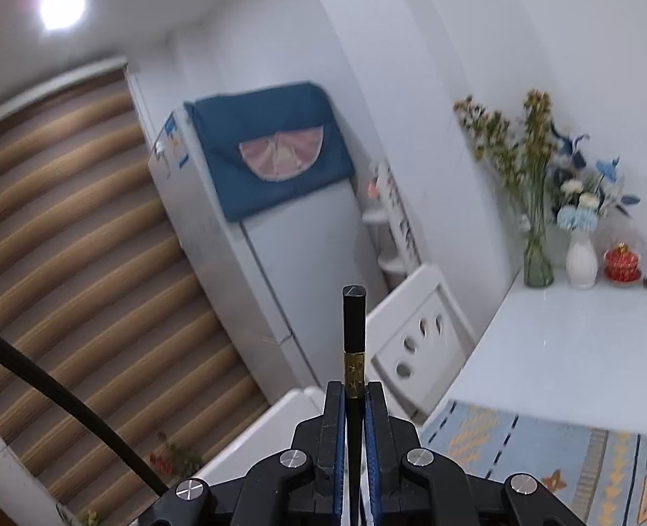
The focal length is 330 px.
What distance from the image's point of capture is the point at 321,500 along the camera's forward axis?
61 millimetres

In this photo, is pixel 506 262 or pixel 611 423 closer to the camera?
pixel 611 423

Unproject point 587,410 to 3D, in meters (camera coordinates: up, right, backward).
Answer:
(-0.223, 0.427, -0.370)

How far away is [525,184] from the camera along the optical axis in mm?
730

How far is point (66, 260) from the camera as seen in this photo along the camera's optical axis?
1.080 m

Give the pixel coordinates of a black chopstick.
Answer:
(353, 336)

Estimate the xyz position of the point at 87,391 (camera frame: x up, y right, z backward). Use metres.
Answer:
(-0.500, -1.022, -1.077)

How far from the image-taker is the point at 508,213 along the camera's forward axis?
78.0cm

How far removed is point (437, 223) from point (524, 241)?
0.812 feet

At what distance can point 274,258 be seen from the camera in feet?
3.280

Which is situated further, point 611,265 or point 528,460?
point 611,265

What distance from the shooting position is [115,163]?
4.069ft

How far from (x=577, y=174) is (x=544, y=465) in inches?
26.75

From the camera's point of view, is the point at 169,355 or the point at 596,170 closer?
the point at 596,170

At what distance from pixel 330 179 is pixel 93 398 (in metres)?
1.318

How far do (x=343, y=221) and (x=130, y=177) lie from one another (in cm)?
97.4

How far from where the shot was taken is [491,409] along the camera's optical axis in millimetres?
480

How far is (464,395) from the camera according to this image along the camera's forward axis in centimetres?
54.1
